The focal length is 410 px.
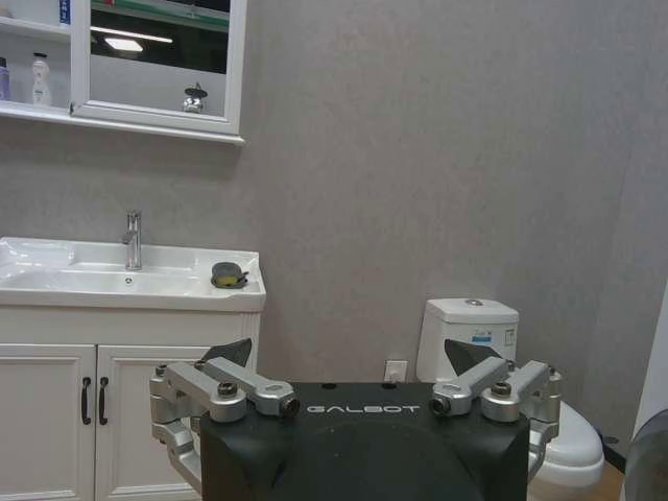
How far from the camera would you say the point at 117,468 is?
1021 mm

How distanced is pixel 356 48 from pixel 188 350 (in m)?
1.141

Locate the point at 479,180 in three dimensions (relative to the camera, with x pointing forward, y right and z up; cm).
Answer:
(161.9, 60.0, 29.3)

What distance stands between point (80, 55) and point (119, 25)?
14.2 centimetres

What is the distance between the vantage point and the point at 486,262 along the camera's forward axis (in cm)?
168.7

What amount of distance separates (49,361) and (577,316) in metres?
1.995

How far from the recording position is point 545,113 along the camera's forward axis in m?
1.634

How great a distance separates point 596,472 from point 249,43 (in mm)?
1608

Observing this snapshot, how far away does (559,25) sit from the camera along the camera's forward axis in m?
1.584

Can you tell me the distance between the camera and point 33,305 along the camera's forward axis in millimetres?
910

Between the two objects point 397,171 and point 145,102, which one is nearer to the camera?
point 145,102

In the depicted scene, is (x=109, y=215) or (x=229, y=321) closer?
(x=229, y=321)

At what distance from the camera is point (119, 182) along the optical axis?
133.6cm

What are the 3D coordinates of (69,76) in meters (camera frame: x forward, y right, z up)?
(1.238, -0.793, 0.542)

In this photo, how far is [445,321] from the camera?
1.493m

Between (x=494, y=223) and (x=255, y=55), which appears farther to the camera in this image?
(x=494, y=223)

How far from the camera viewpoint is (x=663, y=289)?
161.3 centimetres

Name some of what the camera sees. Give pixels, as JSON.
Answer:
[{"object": "small blue-and-white sticker", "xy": [479, 339]}]
